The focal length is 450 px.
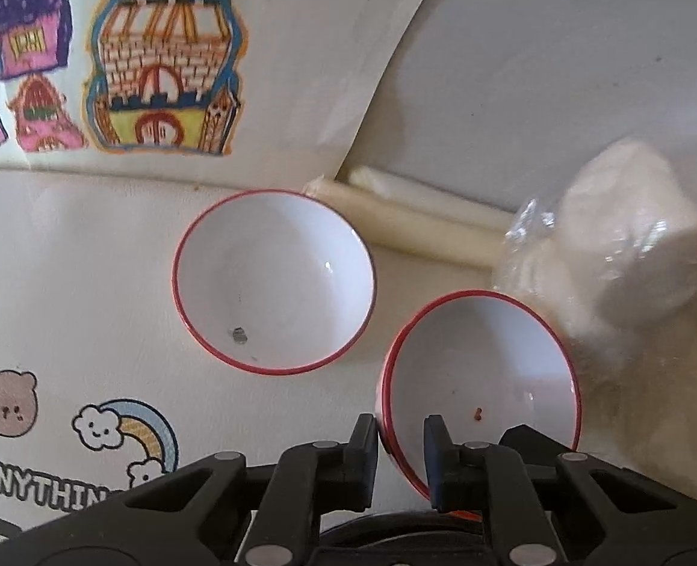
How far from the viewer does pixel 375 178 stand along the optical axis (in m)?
0.241

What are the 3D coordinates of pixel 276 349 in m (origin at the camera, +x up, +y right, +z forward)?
(-0.031, -0.035, 0.212)

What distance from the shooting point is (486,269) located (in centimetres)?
25.3

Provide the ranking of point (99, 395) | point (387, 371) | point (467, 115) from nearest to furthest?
point (387, 371) < point (99, 395) < point (467, 115)

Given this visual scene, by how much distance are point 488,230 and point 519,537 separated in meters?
0.209

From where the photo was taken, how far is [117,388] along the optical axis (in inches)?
7.29

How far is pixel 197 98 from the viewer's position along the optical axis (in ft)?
0.637

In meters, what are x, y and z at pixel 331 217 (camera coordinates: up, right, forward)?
(0.031, -0.008, 0.213)

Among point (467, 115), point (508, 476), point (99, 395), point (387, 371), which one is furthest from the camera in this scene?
point (467, 115)

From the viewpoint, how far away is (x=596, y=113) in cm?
19.3

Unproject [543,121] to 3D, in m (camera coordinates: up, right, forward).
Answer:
(0.084, 0.096, 0.203)

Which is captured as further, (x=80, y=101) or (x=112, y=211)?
(x=112, y=211)

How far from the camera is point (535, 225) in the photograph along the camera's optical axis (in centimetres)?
18.8

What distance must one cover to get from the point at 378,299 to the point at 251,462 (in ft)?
0.345

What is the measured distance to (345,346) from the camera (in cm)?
18.4

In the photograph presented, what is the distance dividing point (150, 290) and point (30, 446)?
0.322ft

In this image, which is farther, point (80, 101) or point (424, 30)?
point (80, 101)

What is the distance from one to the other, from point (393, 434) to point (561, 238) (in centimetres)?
10.6

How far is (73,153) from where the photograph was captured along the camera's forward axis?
8.53 inches

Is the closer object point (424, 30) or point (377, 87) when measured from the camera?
point (424, 30)

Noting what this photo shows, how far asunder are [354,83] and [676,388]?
216 millimetres

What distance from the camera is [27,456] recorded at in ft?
0.518

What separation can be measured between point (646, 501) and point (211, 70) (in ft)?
0.713
